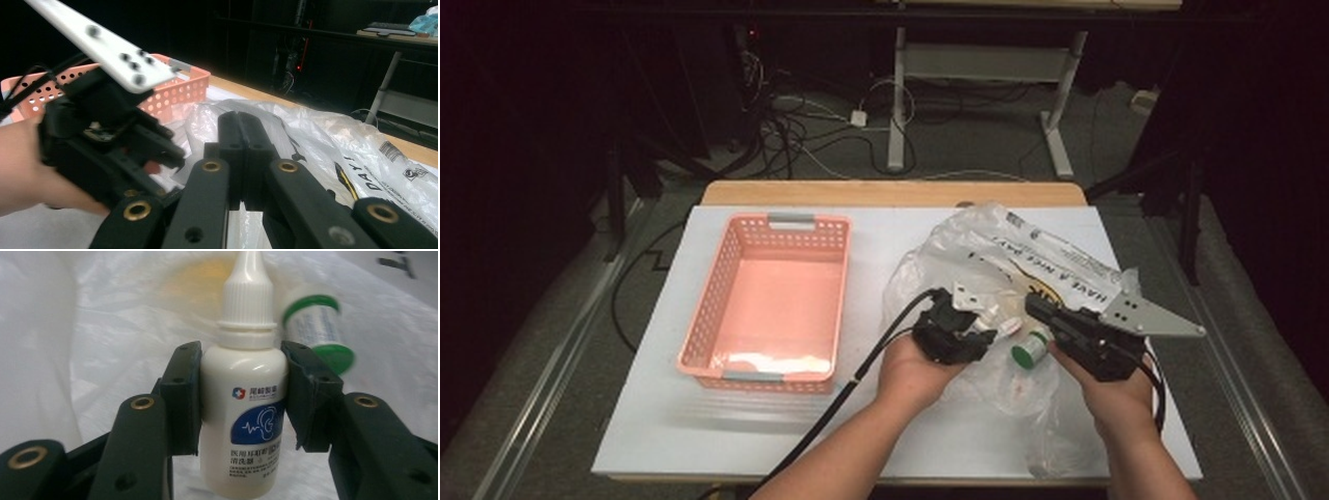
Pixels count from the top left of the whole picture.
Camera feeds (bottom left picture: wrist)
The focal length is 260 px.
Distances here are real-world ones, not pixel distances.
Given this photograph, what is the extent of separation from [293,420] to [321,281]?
17.1 centimetres

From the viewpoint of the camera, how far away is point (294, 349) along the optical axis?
0.105 meters

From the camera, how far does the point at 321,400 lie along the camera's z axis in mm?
80

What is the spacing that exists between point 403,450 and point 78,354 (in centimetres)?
17.1

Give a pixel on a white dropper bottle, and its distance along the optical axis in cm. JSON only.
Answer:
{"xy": [245, 415], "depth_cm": 9.2}

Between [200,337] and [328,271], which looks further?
[328,271]

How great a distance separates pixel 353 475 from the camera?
66 mm

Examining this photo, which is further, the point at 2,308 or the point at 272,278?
the point at 272,278

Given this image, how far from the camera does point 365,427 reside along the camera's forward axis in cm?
6.5

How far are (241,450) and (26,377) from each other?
135 millimetres

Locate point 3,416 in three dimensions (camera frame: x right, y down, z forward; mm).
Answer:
(-115, 22, 138)

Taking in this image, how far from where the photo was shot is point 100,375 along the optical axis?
15.7 cm

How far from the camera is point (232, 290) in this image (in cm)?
9.2

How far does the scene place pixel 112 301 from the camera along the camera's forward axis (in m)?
0.185

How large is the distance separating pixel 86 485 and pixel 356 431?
0.234 ft

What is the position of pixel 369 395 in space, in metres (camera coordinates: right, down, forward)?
(0.047, 0.006, 0.078)

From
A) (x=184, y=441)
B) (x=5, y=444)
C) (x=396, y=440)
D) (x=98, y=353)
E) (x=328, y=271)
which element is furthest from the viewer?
(x=328, y=271)

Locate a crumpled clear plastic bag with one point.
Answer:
(66, 326)

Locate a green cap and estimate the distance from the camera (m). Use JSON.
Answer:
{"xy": [334, 359], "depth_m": 0.151}

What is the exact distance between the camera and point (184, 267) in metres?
0.210
